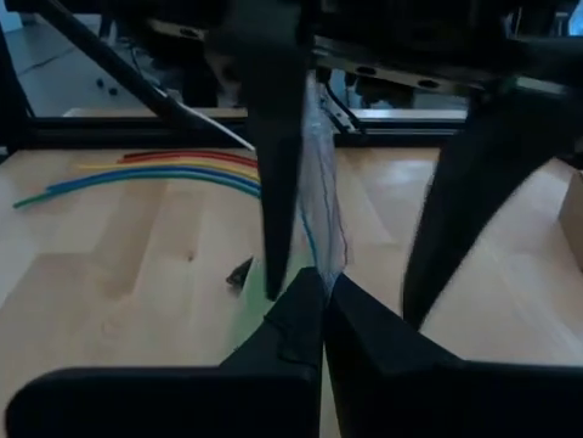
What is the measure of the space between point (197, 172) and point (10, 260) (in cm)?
20.6

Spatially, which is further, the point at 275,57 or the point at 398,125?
the point at 398,125

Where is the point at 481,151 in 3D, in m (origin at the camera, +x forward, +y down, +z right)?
(0.115, -0.019, 0.054)

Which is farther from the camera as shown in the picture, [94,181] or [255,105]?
[94,181]

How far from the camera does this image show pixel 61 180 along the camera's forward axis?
42.1 cm

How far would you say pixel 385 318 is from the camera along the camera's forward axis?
0.246 ft

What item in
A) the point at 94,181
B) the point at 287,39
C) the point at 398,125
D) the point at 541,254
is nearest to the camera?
the point at 287,39

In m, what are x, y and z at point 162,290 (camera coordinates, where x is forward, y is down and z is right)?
(0.285, 0.052, -0.094)

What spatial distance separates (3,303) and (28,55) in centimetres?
409.5

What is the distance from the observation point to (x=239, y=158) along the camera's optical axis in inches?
19.16

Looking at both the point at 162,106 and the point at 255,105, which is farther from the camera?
the point at 162,106

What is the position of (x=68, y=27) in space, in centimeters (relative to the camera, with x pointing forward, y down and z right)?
(43.0, -21.3, -24.8)

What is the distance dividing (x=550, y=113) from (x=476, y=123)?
2.1cm

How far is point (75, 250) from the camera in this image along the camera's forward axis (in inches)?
12.57

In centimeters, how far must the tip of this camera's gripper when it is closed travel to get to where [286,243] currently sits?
2.1

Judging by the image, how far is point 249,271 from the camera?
30.0 centimetres

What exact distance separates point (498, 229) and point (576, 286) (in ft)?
0.278

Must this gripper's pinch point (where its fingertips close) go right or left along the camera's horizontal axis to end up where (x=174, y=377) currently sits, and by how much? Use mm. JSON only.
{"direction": "left", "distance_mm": 18}

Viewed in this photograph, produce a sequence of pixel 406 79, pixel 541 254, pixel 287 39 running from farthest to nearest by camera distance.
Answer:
pixel 541 254, pixel 406 79, pixel 287 39

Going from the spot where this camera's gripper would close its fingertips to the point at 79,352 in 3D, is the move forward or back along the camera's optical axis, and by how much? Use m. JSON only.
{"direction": "forward", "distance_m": 0.124}

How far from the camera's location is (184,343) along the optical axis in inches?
9.58

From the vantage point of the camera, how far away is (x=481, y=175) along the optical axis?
11.7 cm

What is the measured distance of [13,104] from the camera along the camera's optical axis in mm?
468

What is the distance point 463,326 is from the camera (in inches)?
10.59

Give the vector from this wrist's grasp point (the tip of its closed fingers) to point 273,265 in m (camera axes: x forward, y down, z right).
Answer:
(0.016, -0.004, -0.013)

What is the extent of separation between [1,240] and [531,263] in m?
0.447

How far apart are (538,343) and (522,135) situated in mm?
207
